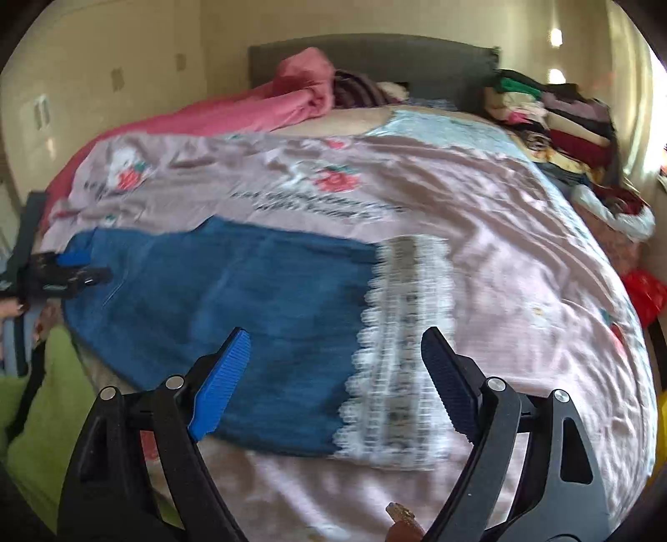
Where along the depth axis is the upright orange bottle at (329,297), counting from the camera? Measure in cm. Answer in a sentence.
This image doesn't seem to have an upright orange bottle in it.
